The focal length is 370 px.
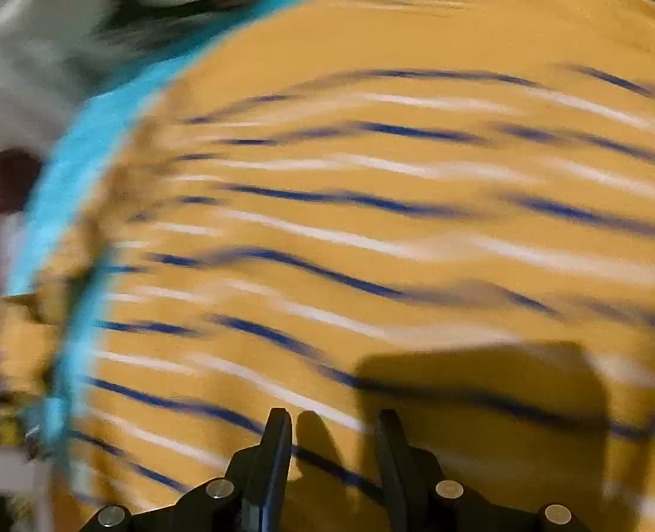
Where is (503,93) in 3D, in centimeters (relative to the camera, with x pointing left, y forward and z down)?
(-7.9, 14.1, -8.3)

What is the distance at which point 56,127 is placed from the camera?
0.51 metres

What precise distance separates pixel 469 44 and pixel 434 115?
0.180 feet

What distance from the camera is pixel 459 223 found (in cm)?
13.5

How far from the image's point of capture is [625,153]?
0.364 ft

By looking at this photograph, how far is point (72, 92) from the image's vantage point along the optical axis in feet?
1.62

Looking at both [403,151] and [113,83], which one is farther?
[113,83]

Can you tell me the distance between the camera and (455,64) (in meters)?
0.15

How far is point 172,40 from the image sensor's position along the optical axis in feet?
1.27

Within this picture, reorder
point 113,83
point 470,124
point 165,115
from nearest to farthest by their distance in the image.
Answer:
1. point 470,124
2. point 165,115
3. point 113,83

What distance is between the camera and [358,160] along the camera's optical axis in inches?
6.44

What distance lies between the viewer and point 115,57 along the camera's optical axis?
0.40 m

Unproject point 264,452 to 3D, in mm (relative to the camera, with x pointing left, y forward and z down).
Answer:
(17, 87, 49)

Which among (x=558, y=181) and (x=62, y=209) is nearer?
(x=558, y=181)

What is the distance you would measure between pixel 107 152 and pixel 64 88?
0.30 metres

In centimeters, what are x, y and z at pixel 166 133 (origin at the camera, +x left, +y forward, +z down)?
(13.0, 26.5, -11.3)

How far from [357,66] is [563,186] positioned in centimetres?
12.5

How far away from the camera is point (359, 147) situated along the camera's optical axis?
16.5 cm

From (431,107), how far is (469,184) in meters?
0.04

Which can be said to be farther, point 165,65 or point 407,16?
point 165,65

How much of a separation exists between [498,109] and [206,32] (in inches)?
15.34

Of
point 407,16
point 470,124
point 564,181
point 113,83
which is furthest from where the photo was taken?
point 113,83

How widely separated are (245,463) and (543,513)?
0.08 meters
